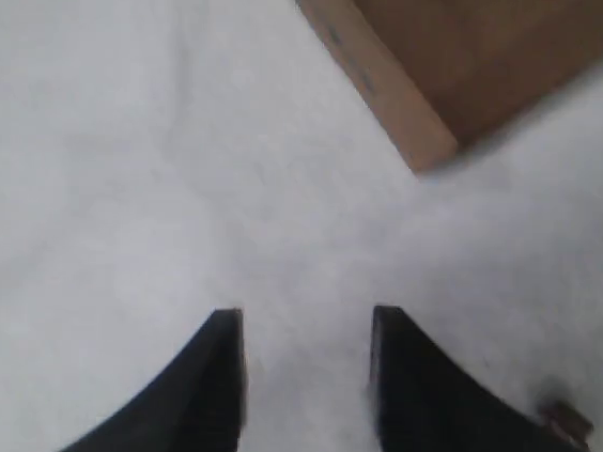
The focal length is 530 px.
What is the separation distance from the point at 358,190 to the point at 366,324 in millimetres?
53

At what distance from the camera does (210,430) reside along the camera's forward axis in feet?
0.28

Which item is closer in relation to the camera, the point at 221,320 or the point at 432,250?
the point at 221,320

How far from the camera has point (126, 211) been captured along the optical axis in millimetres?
218

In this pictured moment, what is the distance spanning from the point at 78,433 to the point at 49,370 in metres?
0.03

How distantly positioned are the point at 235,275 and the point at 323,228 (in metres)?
0.04

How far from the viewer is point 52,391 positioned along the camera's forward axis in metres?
0.21

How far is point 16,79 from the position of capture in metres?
0.25

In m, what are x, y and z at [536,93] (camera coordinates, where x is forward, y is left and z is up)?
(0.236, -0.105, 0.060)

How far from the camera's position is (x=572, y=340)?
8.22 inches

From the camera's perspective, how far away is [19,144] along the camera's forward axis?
0.25 meters

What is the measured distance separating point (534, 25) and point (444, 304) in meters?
0.13

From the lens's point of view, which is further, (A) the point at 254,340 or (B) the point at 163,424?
(A) the point at 254,340

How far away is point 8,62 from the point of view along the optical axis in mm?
253

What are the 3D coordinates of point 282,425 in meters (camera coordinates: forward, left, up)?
(0.210, 0.007, -0.077)

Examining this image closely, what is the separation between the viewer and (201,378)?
86 mm

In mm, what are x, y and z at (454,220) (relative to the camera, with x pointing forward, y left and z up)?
(212, -62, 2)

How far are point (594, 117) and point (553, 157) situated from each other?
0.083ft

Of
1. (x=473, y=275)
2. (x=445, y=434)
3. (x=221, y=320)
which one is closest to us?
(x=445, y=434)

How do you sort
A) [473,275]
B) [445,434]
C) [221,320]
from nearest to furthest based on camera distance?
[445,434] → [221,320] → [473,275]

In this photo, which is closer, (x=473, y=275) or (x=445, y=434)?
(x=445, y=434)

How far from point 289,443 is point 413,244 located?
0.299ft

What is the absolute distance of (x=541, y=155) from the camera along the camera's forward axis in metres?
0.21
